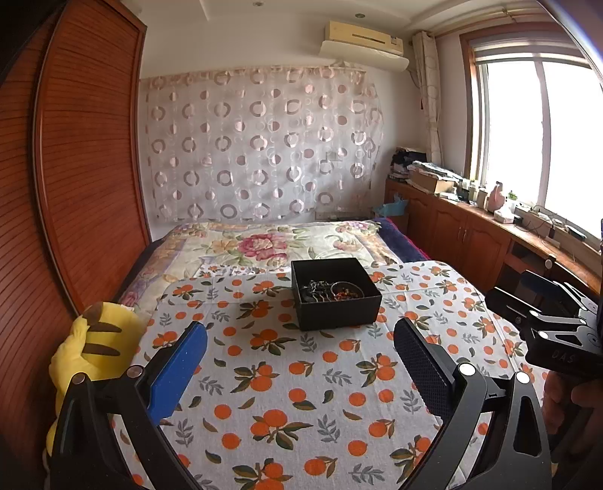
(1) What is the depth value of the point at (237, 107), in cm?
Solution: 168.7 cm.
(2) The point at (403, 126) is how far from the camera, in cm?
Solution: 198.2 cm.
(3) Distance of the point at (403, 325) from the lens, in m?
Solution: 0.099 m.
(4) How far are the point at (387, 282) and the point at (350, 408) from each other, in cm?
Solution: 29.5 cm.
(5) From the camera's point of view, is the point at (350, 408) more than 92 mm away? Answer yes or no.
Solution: Yes.
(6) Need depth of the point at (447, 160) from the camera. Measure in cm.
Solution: 175.5 cm.
